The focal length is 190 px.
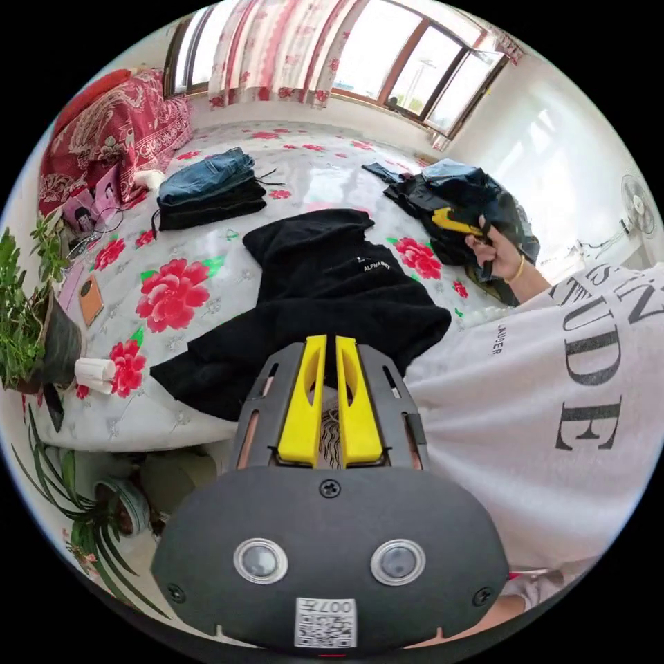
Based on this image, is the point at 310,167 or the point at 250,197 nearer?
the point at 250,197

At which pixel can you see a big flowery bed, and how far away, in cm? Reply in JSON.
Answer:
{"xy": [208, 277], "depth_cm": 47.7}

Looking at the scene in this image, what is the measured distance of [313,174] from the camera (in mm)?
854

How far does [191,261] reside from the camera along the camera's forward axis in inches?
18.87

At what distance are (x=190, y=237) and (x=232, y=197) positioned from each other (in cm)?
22.6

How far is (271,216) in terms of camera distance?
0.635 metres

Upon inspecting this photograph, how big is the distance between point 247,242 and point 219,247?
0.111 m

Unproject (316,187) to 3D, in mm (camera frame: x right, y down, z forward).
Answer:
(-95, -753, 797)

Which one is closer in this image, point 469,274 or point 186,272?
point 186,272

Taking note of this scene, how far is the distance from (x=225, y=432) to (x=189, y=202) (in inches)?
30.03

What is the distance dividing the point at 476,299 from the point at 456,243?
28.3 centimetres

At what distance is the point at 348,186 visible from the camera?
87.5 centimetres

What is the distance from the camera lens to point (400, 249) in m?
0.743

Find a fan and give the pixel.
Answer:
(640, 203)

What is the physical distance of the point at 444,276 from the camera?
2.517ft

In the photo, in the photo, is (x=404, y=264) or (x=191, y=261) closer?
(x=191, y=261)

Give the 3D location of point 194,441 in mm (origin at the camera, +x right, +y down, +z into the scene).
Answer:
(-337, 248, 352)

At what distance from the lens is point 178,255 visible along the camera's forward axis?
472 millimetres

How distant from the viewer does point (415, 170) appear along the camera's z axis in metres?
1.430
